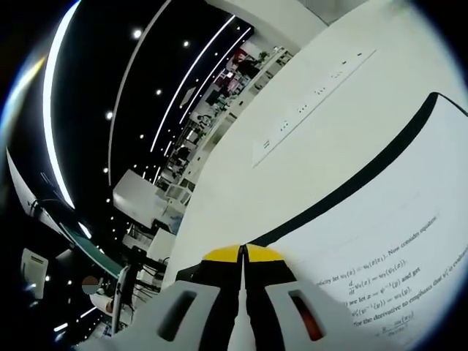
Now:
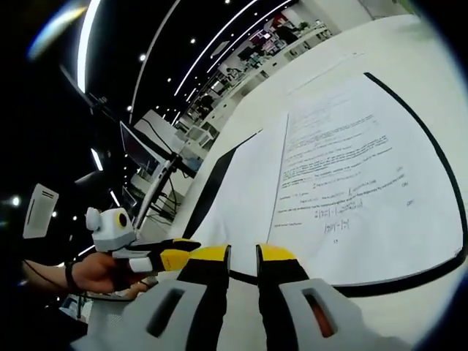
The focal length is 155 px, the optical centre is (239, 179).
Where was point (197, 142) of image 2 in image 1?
[178, 201]
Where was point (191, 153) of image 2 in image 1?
[175, 212]
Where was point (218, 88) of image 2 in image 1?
[193, 137]
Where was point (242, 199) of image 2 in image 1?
out of view
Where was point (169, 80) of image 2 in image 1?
[141, 136]
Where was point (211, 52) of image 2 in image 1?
[180, 101]
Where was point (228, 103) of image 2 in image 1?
[201, 155]
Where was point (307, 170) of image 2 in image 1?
out of view
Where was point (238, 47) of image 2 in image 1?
[205, 92]
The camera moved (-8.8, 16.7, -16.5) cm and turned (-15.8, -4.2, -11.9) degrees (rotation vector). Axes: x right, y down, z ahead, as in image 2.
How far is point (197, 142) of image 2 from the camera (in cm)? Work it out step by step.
In image 1: (178, 201)
Lens distortion: small
Corrected for the turn = (178, 201) rotated by (15.8, 4.2, 11.9) degrees = (192, 147)
Disparity in x = 192 - 197 = -5 px, too small to triangulate
Depth ≈ 334.4 cm
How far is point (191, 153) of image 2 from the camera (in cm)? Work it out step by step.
In image 1: (175, 212)
Lens distortion: too large to triangulate
Depth ≈ 403.6 cm
